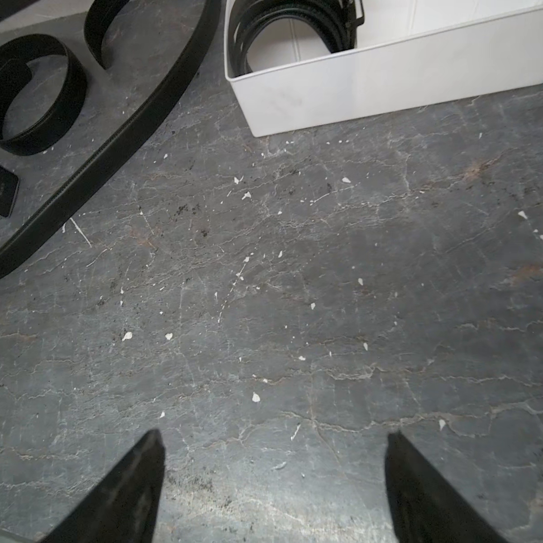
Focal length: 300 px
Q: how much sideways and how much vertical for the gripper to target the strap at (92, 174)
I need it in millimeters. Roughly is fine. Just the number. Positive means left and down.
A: 241, -18
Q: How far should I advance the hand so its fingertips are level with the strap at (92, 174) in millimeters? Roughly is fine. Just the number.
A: 335
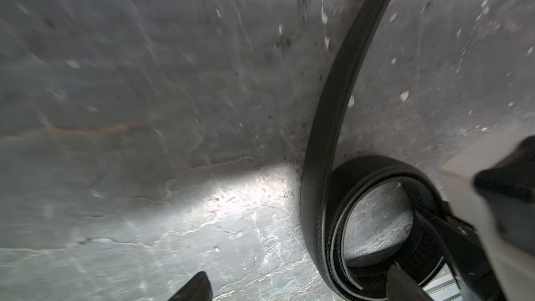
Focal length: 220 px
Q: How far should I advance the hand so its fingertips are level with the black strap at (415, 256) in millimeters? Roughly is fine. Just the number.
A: 84
